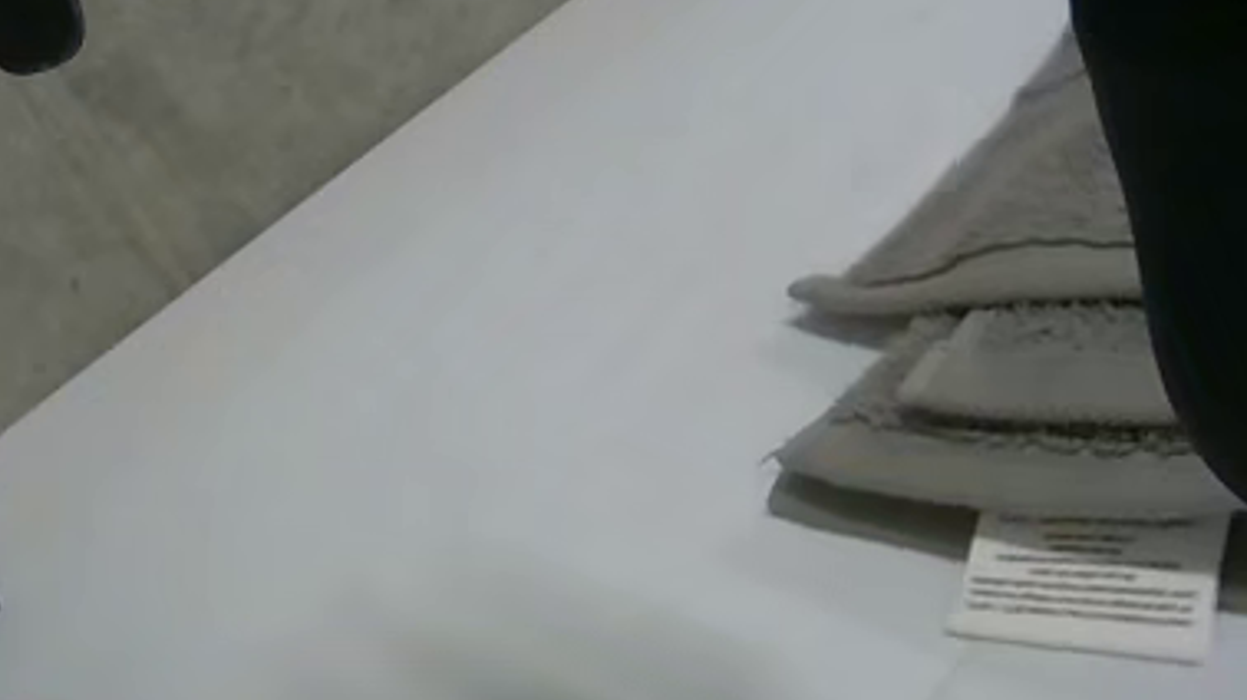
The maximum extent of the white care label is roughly 0.044 m.
